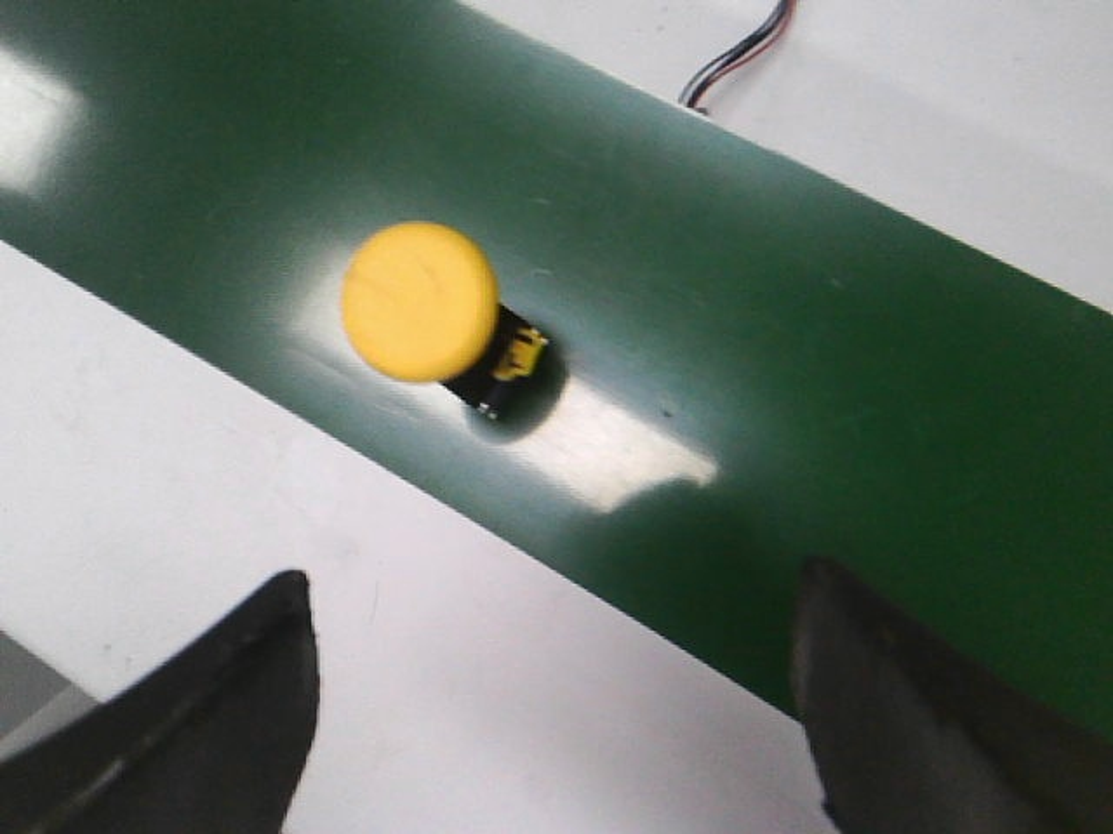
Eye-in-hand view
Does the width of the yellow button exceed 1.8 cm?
Yep.
